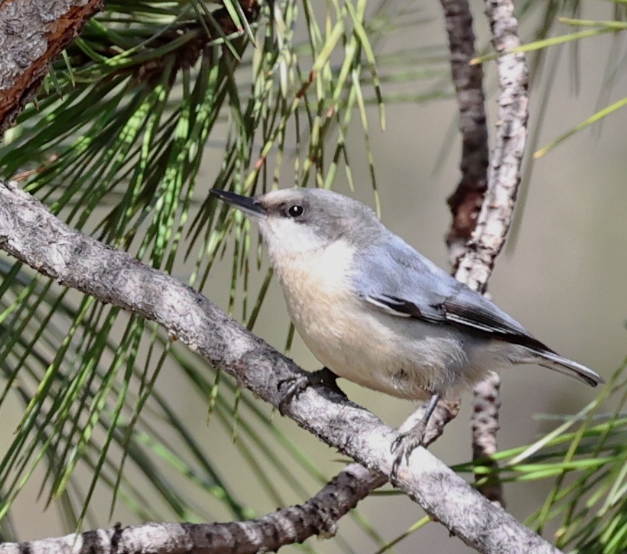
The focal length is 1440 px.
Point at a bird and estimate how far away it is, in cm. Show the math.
Location: (385, 307)
Edge pixels: (211, 191), (596, 385)
Apparent size = sqrt((596 - 211)**2 + (385 - 191)**2) = 431 px
Physical size ~ 10.1 cm
Distance from the camera = focal length * physical size / apparent size = 1440 * 10.1 / 431 = 33.7 cm
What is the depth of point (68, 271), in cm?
26.1
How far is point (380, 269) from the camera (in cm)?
34.4
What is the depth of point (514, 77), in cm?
32.5
